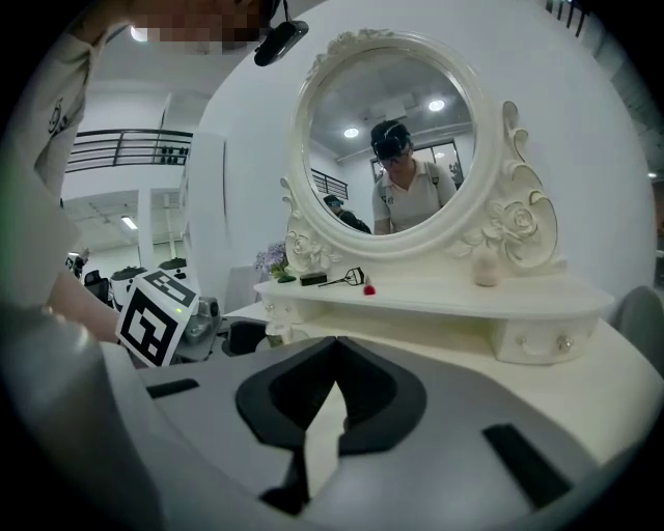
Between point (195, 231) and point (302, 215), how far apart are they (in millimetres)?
897

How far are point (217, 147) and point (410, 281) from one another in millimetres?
1517

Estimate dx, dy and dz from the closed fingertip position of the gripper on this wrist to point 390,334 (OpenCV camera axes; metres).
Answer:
(0.114, 0.088, 0.170)

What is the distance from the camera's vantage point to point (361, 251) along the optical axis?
34.3 centimetres

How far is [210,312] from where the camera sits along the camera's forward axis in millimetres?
147

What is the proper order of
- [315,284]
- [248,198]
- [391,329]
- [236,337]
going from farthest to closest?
[248,198] → [315,284] → [391,329] → [236,337]

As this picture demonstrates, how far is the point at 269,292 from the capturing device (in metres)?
0.377

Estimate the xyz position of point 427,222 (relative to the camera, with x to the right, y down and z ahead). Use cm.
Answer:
(17.3, -7.2, 26.4)

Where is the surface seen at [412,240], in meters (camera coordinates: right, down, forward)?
(0.147, -0.040, 0.279)

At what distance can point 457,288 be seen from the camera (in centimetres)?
21.4

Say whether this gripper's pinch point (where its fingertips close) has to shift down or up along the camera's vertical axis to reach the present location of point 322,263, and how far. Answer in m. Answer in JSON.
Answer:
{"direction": "up", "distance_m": 0.045}

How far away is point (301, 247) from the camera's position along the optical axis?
44.1 cm

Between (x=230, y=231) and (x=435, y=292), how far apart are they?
117.2 centimetres

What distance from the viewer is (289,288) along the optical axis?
14.43 inches

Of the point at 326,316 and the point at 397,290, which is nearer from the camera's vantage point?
the point at 397,290

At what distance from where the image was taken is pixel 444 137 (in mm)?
2064

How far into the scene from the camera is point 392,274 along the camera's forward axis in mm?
317

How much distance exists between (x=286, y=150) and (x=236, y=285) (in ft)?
2.593

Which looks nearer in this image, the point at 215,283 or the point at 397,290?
the point at 397,290

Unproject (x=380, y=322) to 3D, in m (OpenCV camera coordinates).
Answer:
(0.099, 0.134, 0.324)

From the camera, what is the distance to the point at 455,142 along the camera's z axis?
6.474 ft

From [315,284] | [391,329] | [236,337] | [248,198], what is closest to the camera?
[236,337]

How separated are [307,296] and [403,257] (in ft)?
0.664

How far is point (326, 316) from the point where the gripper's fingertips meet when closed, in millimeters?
295

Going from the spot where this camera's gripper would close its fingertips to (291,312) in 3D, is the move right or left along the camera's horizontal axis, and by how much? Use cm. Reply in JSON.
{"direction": "left", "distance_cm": 9.9}

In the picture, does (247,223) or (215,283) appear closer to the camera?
(247,223)

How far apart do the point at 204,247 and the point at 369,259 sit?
1.078 metres
